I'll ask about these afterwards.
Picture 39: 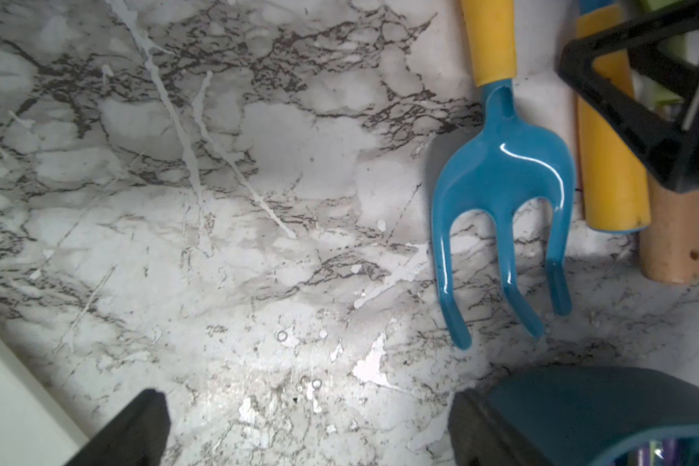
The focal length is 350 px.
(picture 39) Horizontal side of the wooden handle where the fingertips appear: left
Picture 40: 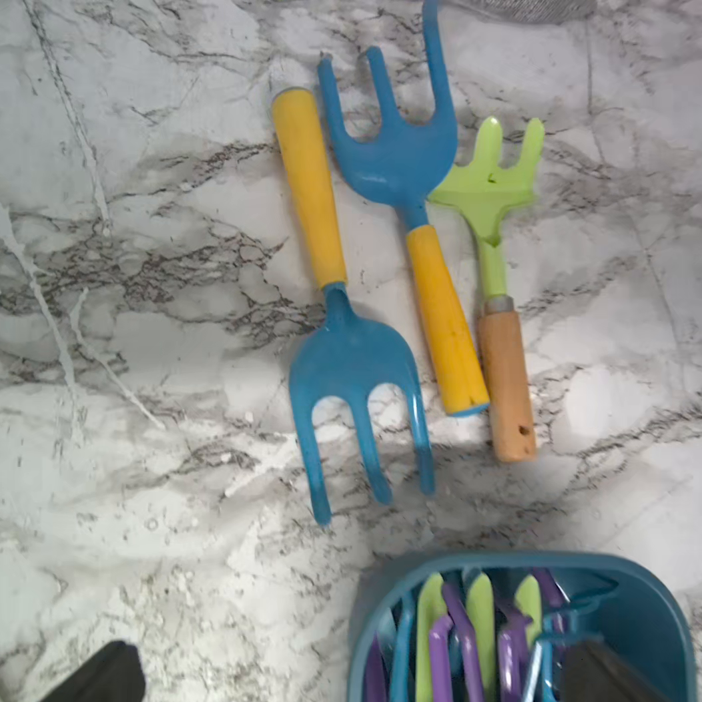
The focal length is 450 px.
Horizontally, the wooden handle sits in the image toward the right.
